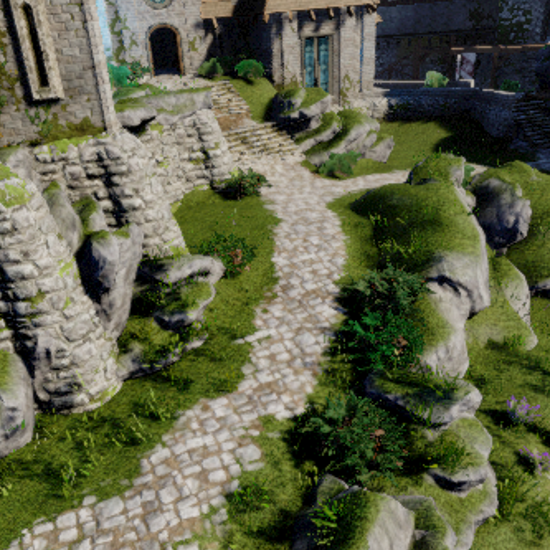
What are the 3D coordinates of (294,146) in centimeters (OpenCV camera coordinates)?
(89, -655, 2711)

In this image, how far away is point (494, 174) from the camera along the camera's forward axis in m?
23.6

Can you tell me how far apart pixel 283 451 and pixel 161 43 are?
32574 mm

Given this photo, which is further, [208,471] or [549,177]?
[549,177]

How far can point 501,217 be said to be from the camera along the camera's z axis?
2024 centimetres

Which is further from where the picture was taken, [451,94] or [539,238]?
[451,94]

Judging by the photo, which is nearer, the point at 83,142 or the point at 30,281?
the point at 30,281

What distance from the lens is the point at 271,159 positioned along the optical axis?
2609 cm

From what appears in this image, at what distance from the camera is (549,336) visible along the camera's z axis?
1729cm

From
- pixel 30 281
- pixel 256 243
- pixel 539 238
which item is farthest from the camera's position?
pixel 539 238

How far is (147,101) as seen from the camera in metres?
20.9

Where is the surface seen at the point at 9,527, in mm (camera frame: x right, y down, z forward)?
(-4768, 4511, 9066)

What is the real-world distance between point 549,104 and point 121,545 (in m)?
33.3

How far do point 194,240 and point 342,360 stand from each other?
25.0 feet

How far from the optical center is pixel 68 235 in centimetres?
1200

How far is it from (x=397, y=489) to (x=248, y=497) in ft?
9.37

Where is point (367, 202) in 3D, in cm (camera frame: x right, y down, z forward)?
(341, -275, 2039)

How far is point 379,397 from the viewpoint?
38.1 ft

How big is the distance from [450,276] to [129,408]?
9261 mm

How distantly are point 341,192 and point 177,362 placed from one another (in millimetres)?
12629

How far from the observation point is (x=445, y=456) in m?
10.6

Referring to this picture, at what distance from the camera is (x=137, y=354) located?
42.0 ft

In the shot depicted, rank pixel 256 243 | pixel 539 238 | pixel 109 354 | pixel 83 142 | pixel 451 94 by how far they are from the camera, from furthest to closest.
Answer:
1. pixel 451 94
2. pixel 539 238
3. pixel 256 243
4. pixel 83 142
5. pixel 109 354
